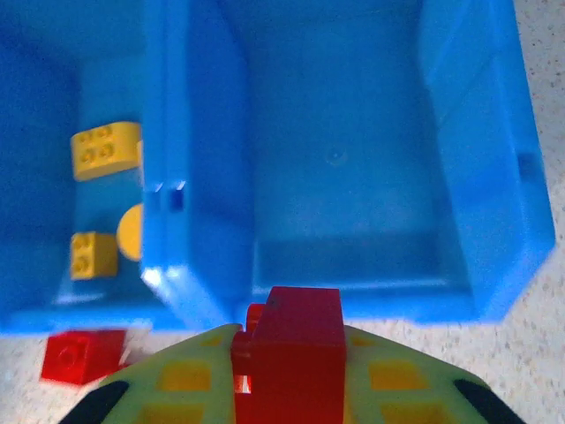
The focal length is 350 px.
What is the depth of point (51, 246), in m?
0.258
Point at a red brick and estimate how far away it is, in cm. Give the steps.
Pixel: (297, 336)
Opposite edges: (232, 355), (346, 355)
Size in the image = 346 - 232 = 114 px
True size ≈ 2.4 cm
Distance from the camera = focal length · true size / size in the image = 350 · 2.4 / 114 = 7.4 cm
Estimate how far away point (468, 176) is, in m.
0.173
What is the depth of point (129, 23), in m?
0.260
